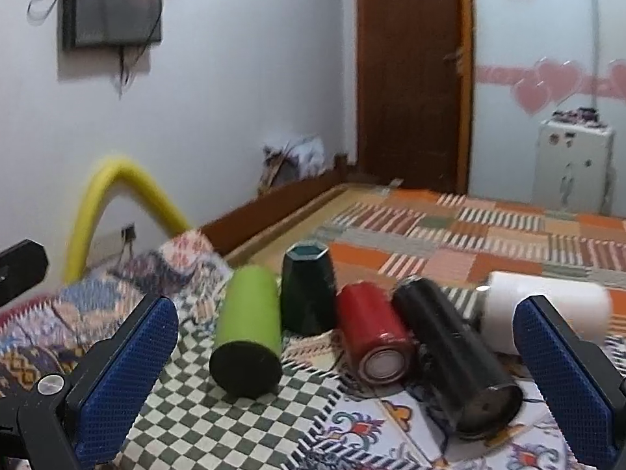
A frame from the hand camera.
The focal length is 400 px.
Question: Check whether the red cup seen at (378, 345) measures more than 42mm from side to side. Write 1 for yes and 0 for no.
Answer: 1

Question: What's the depth to the red cup seen at (378, 345) in millimetres?
Answer: Approximately 326mm

Question: Depth estimate for the smooth lime-green cylindrical cup seen at (248, 340), please. (in millimetres)
Answer: Approximately 312mm

Question: What's the length of the vector from the red cup seen at (378, 345) to the smooth lime-green cylindrical cup seen at (248, 340) in millimetres?
Answer: Approximately 110mm

